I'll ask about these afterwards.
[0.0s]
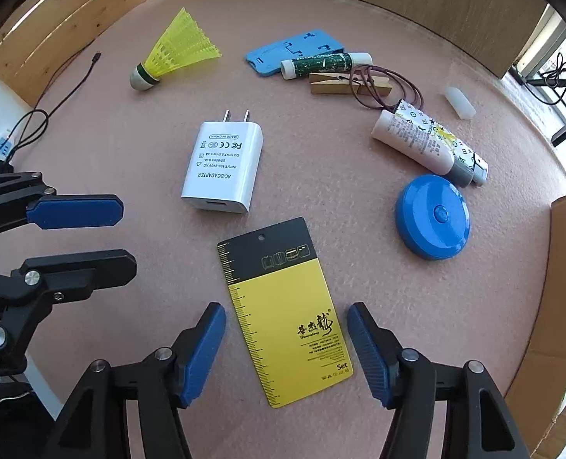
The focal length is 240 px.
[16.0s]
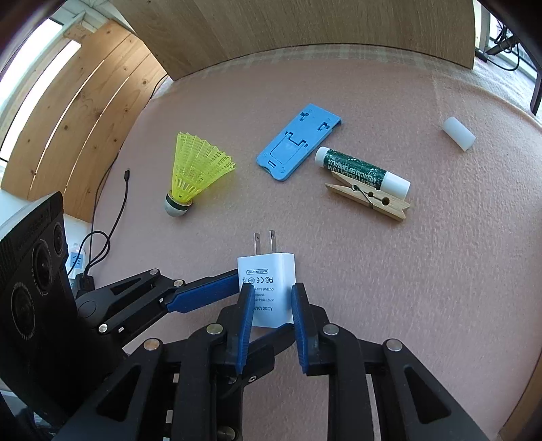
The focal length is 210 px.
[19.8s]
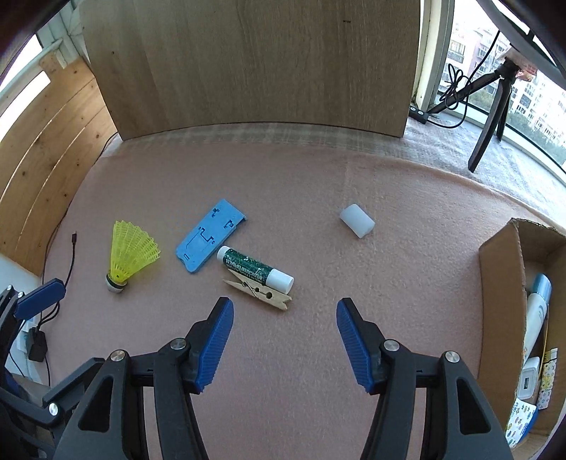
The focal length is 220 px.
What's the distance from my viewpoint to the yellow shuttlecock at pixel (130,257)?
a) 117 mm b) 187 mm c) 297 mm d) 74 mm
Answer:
b) 187 mm
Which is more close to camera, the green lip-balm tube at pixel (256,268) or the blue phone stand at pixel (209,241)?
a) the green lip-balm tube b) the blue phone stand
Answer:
a) the green lip-balm tube
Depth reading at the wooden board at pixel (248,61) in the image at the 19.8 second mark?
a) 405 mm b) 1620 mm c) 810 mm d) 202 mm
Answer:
d) 202 mm
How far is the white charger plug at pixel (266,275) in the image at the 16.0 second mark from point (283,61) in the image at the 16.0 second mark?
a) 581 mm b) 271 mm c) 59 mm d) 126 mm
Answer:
b) 271 mm
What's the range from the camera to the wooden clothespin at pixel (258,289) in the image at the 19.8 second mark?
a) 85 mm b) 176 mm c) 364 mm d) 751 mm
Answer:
b) 176 mm
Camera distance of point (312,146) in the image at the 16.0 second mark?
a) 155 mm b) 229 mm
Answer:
a) 155 mm
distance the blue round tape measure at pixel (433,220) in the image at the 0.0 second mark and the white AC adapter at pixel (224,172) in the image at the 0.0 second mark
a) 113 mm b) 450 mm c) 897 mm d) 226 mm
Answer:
a) 113 mm
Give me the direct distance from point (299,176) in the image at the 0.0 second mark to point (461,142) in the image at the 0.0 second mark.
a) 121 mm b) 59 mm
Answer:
a) 121 mm
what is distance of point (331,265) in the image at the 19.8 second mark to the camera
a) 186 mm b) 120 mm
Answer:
a) 186 mm
